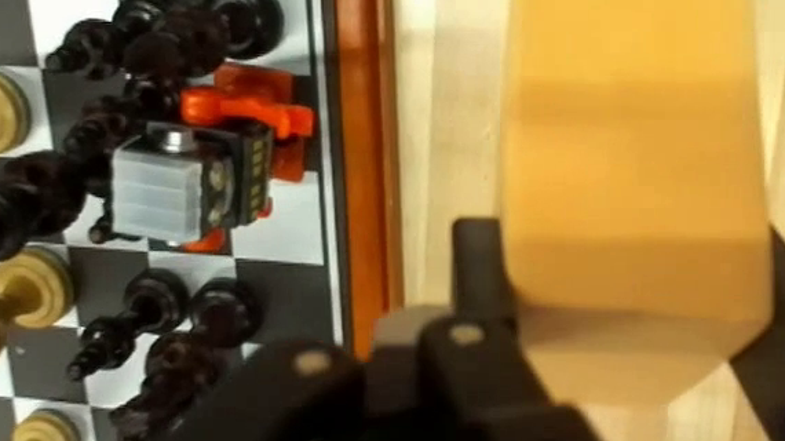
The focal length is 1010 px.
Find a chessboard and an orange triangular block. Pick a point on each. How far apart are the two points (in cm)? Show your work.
Chessboard: pixel (364, 25), depth ≈ 38.8 cm
Orange triangular block: pixel (638, 79), depth ≈ 15.6 cm
Gap across the image ≈ 7.3 cm
Depth gap = 38.8 - 15.6 = 23.2 cm
Straight-line distance = √(gap across the image² + depth gap²) = √(7.3² + 23.2²) = 24.3 cm
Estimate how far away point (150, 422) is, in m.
0.41
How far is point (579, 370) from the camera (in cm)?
16.2
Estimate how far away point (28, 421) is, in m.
0.48
